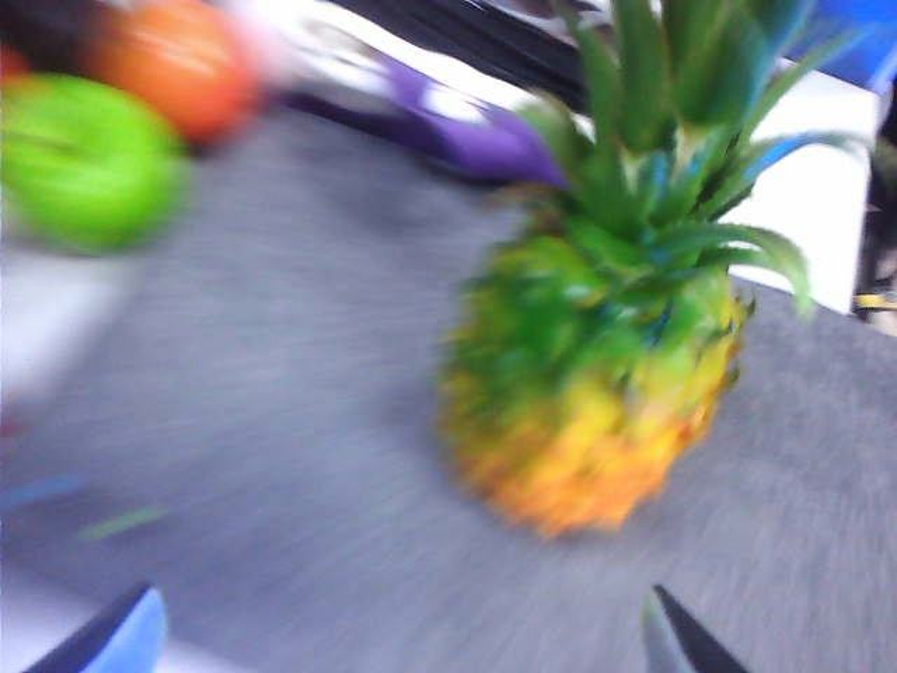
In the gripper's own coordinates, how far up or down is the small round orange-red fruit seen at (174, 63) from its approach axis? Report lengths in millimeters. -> Move 44 mm up.
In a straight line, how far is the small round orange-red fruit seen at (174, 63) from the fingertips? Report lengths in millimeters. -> It's 322 mm.
